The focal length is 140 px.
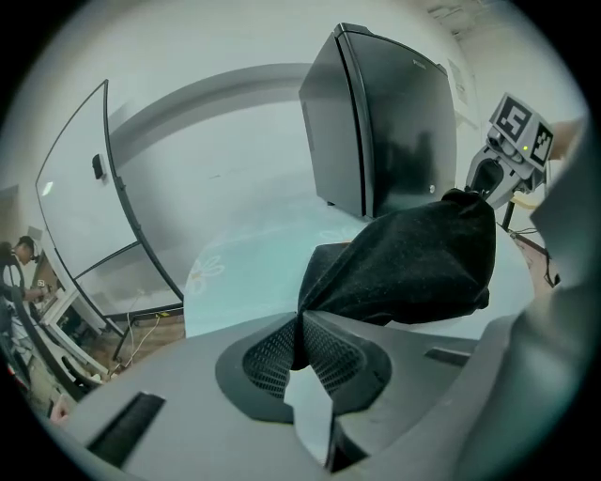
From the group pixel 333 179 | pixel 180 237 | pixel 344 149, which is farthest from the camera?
pixel 180 237

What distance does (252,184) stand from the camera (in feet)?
2.473

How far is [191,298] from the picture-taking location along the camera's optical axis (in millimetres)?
223

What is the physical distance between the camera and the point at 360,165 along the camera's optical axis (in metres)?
0.279

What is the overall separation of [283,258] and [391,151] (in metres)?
0.318

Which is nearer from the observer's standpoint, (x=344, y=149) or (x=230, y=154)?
(x=344, y=149)

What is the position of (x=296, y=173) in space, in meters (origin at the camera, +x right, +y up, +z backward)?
(-0.021, 0.399, -0.783)

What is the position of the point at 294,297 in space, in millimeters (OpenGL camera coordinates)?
(-8, -84, -203)

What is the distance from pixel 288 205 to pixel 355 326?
24.86 inches

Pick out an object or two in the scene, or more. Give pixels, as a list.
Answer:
- cloth (403,263)

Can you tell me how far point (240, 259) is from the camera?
0.319 meters

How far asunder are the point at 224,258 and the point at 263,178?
0.583 m

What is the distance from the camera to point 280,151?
71.4cm

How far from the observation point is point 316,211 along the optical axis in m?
0.507

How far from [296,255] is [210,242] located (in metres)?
0.331

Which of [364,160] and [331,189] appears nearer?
[364,160]

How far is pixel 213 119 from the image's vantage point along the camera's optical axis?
552mm

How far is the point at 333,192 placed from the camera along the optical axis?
456mm
